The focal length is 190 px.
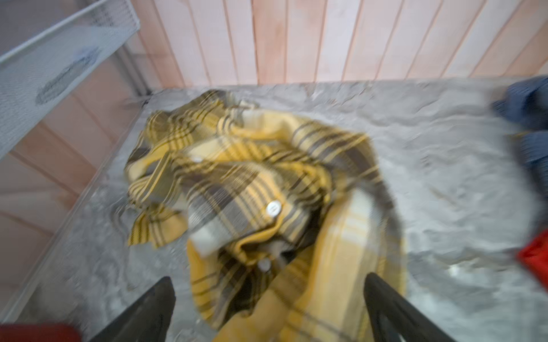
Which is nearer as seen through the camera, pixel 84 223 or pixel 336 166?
pixel 336 166

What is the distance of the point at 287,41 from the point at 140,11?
0.29 meters

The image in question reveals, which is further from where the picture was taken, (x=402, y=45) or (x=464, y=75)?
(x=464, y=75)

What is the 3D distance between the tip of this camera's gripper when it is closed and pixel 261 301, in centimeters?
6.4

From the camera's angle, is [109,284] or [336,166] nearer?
[336,166]

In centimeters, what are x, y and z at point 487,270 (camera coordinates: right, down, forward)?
(24.1, 9.8, 21.0)

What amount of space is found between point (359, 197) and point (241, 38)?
15.72 inches

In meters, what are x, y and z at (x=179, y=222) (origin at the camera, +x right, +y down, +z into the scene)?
(-0.115, 0.057, 0.247)

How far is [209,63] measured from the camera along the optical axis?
1.438 ft

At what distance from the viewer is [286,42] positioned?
0.41 metres

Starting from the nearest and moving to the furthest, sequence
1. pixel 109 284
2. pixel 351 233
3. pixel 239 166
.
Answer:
pixel 351 233 < pixel 239 166 < pixel 109 284

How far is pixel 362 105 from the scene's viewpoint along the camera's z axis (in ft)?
1.25

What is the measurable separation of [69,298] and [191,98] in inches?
14.04

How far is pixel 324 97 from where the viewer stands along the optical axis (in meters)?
0.40

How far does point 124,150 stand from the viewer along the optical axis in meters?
0.34

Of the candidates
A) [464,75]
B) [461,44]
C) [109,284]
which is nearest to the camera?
[109,284]

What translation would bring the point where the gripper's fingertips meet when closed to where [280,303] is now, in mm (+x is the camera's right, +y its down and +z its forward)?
(9, 38, 48)

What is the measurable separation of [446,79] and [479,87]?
0.190ft

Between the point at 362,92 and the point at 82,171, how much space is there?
0.56 metres

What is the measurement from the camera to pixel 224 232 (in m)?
0.15

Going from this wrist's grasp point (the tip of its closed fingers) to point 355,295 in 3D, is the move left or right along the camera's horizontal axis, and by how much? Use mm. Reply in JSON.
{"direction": "right", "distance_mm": 59}

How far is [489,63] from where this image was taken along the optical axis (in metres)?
0.42

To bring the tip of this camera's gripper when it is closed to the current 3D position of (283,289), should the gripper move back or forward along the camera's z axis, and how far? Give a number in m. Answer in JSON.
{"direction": "forward", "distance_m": 0.053}

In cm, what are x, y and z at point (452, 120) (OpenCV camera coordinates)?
(33.0, -9.1, 34.4)

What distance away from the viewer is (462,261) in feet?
0.71

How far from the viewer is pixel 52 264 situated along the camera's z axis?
0.24m

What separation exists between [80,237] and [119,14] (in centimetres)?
30.5
